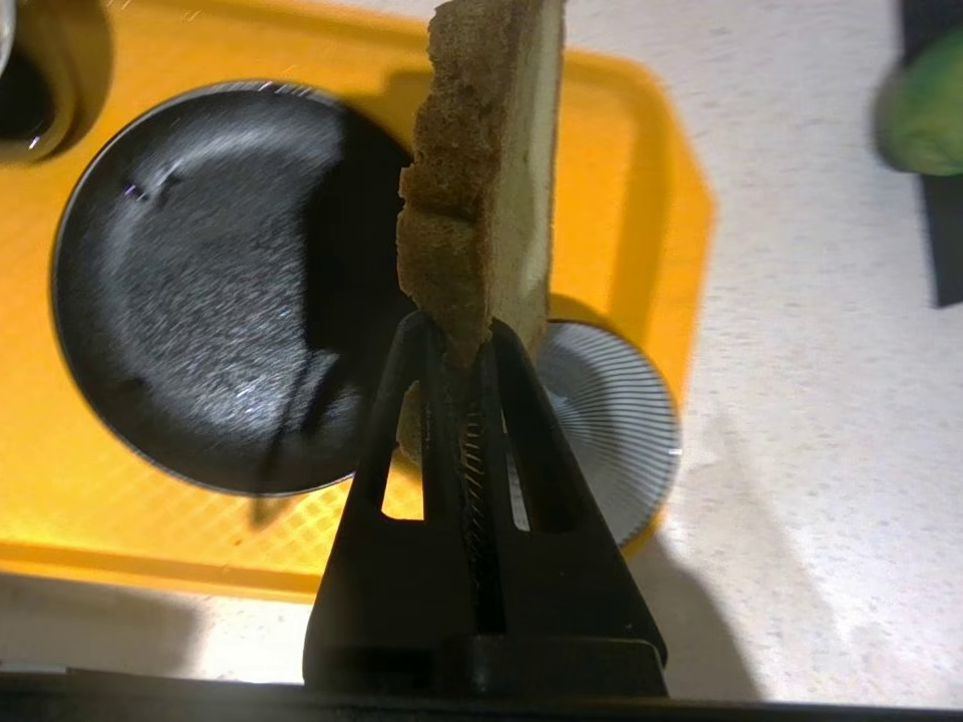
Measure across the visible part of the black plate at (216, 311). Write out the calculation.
Actual size ≈ 20.0 cm
Endpoints: (160, 467), (300, 86)
Size in the image = sqrt((300 - 160)^2 + (467 - 86)^2) = 406 px
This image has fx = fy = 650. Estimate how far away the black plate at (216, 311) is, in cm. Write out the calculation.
Depth = focal length * actual size / size in the image = 650 * 20.0 / 406 = 32.0 cm
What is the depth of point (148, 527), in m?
0.344
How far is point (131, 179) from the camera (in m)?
0.317
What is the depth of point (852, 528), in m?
0.385
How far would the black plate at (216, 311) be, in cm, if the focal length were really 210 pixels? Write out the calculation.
Depth = focal length * actual size / size in the image = 210 * 20.0 / 406 = 10.3 cm
